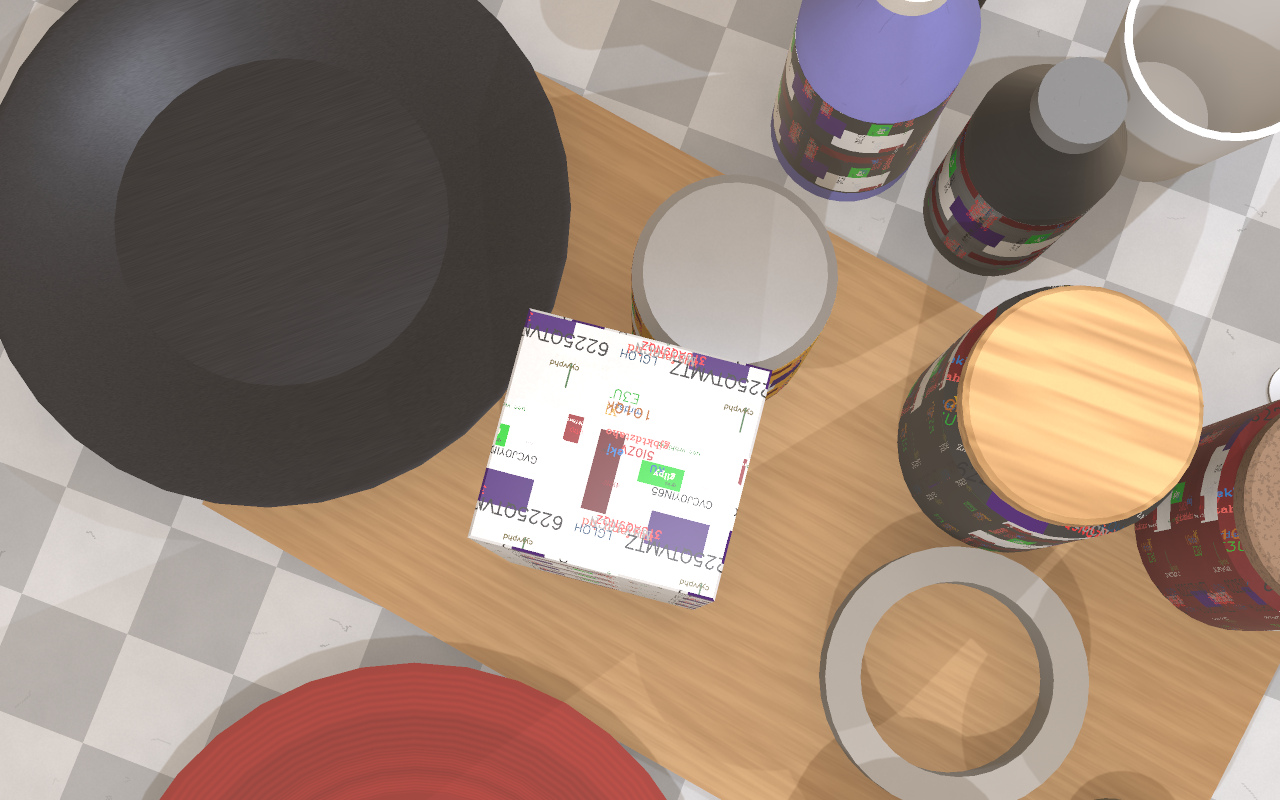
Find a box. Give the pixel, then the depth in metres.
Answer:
(619, 460), 0.551 metres

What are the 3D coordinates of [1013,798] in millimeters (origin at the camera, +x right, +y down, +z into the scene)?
(146, 155, 709)

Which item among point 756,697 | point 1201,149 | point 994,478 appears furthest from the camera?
point 756,697

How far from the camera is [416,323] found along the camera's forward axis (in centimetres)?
75.1

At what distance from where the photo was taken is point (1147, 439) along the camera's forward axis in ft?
2.015

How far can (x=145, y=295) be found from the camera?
75.3 centimetres

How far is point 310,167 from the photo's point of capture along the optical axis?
0.760 meters

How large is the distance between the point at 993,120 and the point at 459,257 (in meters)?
0.231

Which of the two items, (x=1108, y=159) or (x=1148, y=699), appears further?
(x=1148, y=699)

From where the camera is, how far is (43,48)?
74.7 cm

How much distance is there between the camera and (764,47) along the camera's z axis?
77.4 cm

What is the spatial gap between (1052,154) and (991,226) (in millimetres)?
65

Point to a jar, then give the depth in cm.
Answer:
[1051,421], 61.5 cm

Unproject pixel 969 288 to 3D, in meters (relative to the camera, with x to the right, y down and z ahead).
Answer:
(0.138, -0.047, 0.761)

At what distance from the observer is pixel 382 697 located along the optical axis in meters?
0.723

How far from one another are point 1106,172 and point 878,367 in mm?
146

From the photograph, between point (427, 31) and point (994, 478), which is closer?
point (994, 478)

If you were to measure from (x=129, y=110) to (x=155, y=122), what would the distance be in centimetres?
1.1

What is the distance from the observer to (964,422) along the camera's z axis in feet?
2.022
